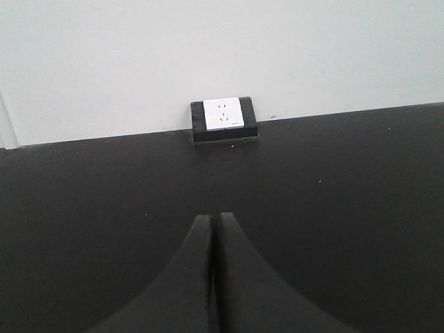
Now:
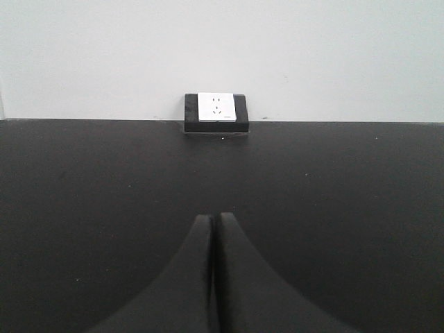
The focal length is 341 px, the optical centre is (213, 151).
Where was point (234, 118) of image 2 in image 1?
[241, 124]
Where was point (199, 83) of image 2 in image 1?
[204, 90]
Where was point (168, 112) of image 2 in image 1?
[176, 122]
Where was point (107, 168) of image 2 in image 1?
[123, 193]
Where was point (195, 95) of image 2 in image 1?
[201, 103]
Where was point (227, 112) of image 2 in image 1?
[234, 118]
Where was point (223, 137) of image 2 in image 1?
[232, 145]
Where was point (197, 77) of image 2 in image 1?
[200, 85]
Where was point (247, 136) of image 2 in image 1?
[256, 140]
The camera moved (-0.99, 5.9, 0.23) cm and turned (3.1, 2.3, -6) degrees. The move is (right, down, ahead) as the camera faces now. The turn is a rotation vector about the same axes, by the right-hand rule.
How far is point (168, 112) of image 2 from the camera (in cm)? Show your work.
Match in image 1: (176, 122)
Lens distortion: small
With the camera's turn undone = (176, 122) rotated by (-3.1, -2.3, 6) degrees = (165, 136)
Shift in y = 136 - 112 = 24 px
Pixels from centre = 136 - 151 = -15 px
Depth = (focal length · move down - pixels from centre · move ahead) / shift = (341 · 5.9 - (-15) · 0.23) / 24 = (2011.9 - (-3.45)) / 24 = 2015.35 / 24 = 84.0 cm
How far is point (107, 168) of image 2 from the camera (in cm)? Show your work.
Match in image 1: (123, 193)
Lens distortion: small
With the camera's turn undone = (123, 193) rotated by (-3.1, -2.3, 6) degrees = (103, 202)
Shift in y = 202 - 168 = 34 px
Pixels from centre = 202 - 151 = 51 px
Depth = (focal length · move down - pixels from centre · move ahead) / shift = (341 · 5.9 - 51 · 0.23) / 34 = (2011.9 - 11.73) / 34 = 2000.17 / 34 = 58.8 cm
